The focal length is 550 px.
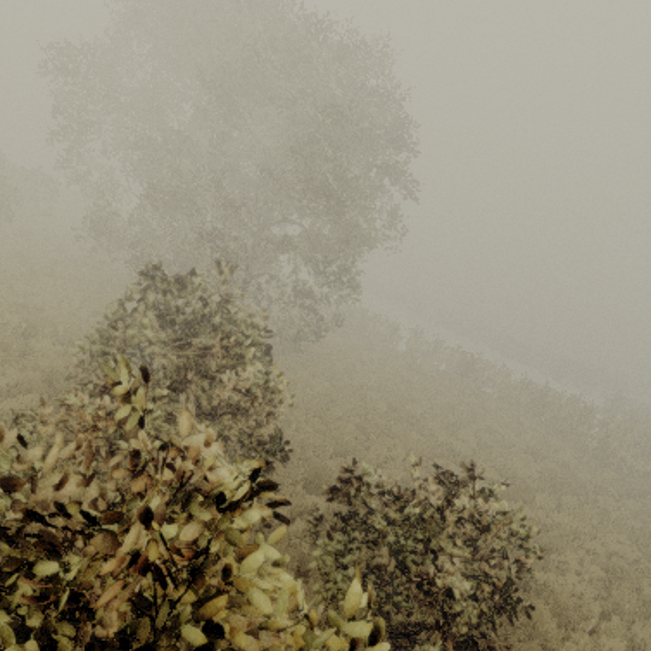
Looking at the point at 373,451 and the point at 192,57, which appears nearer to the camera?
the point at 373,451

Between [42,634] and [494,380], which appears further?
[494,380]

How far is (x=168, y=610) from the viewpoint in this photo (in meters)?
2.72

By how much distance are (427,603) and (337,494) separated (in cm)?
153

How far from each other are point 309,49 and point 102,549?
19048mm

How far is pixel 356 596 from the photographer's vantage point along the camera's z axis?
2.80 metres

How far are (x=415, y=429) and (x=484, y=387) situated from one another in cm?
1490

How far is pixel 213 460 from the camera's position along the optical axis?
394cm

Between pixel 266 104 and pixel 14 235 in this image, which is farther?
pixel 14 235

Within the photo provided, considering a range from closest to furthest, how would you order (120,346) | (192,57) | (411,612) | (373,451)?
(411,612)
(120,346)
(373,451)
(192,57)

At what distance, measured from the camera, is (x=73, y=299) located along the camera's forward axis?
17.5 m

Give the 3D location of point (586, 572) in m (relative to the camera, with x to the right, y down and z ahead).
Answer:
(5.43, 5.04, 11.58)

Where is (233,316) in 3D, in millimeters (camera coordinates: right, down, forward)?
(-1496, -189, 9427)

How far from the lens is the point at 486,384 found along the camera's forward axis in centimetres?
3071

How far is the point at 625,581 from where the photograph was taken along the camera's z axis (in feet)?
35.7

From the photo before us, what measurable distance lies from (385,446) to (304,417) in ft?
8.12

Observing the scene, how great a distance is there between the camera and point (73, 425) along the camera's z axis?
6042mm

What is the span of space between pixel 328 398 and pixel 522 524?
10.6m

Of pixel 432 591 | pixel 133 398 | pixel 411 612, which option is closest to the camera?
pixel 133 398

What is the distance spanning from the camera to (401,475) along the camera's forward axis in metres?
13.1

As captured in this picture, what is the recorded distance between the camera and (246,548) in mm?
3933
